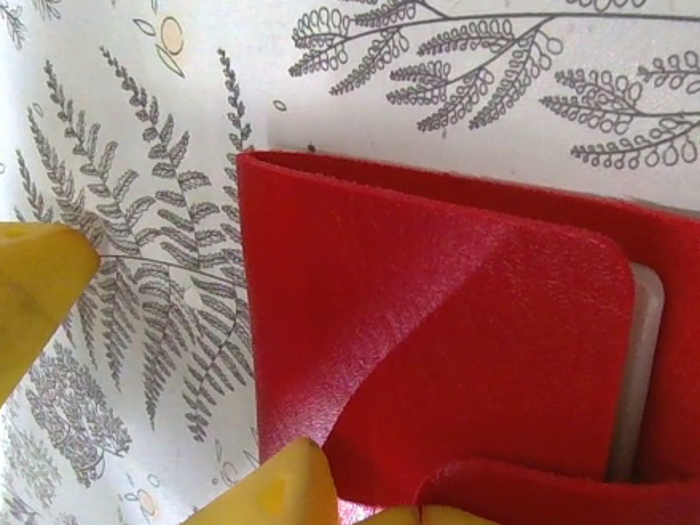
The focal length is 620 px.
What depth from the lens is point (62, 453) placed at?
0.792ft

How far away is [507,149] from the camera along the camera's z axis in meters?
0.09

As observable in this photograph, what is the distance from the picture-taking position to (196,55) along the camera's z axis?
130 millimetres

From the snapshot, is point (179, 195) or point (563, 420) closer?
point (563, 420)

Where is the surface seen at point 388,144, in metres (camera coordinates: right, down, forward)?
(0.006, -0.019, 0.103)

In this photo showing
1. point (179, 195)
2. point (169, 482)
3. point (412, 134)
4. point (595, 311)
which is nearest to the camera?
point (595, 311)

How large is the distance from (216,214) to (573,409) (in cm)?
9.0

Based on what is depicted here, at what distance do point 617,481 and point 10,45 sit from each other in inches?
7.36

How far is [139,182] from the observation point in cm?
15.6

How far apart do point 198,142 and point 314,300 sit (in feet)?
0.17

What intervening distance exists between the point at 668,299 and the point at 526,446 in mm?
27

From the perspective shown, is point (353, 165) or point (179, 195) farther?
point (179, 195)

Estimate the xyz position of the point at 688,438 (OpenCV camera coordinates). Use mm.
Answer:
(43, 22, 74)

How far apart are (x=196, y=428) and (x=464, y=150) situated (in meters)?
0.11

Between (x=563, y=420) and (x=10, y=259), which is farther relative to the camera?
(x=10, y=259)

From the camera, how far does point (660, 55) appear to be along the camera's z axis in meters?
0.07

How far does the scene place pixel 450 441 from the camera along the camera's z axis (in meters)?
0.09

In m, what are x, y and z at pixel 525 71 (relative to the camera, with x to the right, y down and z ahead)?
(0.024, -0.026, 0.084)

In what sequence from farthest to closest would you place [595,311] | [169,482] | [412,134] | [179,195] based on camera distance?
[169,482] > [179,195] > [412,134] > [595,311]

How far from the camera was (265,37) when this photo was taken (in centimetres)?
11.6

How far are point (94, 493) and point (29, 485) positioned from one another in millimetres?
70

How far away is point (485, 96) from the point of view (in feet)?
0.29

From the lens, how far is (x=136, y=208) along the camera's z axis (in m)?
0.16
